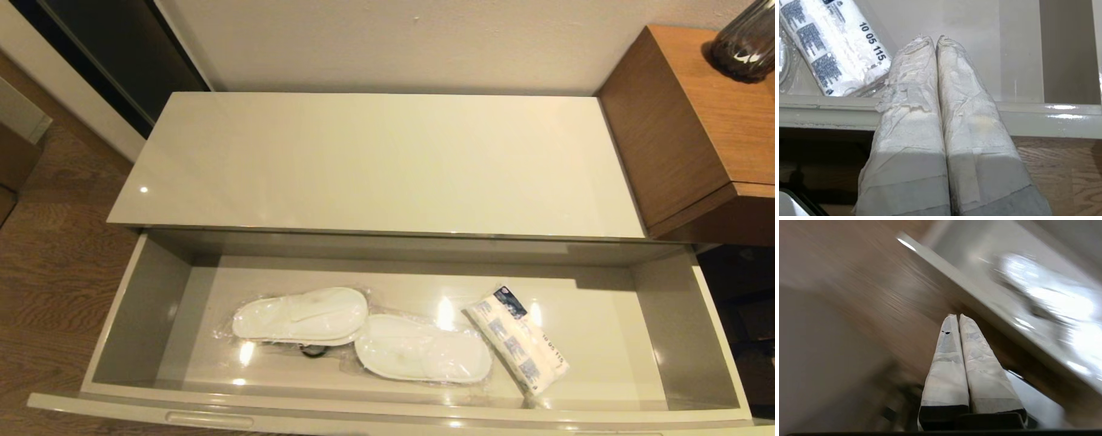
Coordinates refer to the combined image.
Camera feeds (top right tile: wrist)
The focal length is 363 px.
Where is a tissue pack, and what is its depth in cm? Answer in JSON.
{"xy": [828, 26], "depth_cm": 48.1}
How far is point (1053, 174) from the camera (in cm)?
83.1
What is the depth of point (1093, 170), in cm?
83.2
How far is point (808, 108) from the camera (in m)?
0.293
